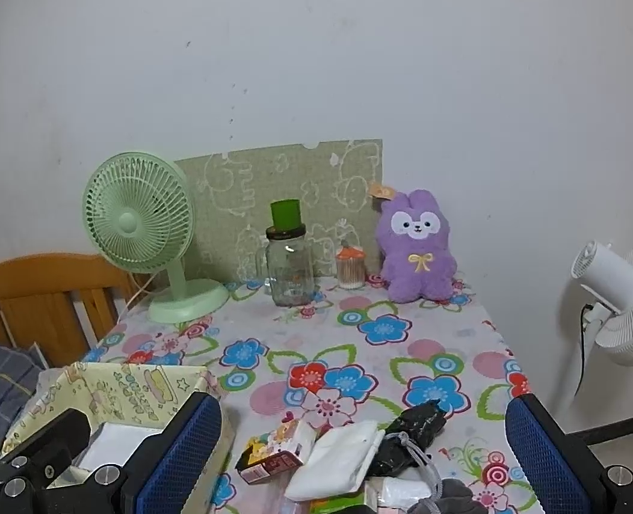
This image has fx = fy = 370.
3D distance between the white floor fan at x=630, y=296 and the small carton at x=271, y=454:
0.711 m
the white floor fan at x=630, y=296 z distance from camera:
0.536 m
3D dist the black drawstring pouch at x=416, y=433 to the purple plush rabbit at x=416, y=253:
0.372 m
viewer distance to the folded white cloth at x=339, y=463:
0.264 m
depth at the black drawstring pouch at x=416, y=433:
0.314 m
